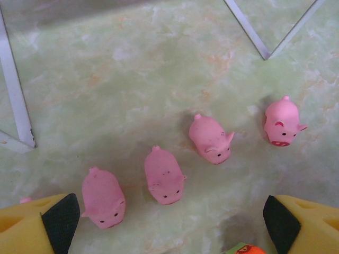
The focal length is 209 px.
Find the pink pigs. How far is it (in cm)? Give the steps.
Position in the image: (164, 180)
Edges: (150, 153), (177, 200)
Size in pixels = sqrt((177 - 150)^2 + (200 - 153)^2) = 54 px
Physical size: about 4.6 cm
Distance = focal length * physical size / size in pixels = 209 * 4.6 / 54 = 17.8 cm
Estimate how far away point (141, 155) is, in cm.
20.0
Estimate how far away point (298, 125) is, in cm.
20.1
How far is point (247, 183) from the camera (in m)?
0.202
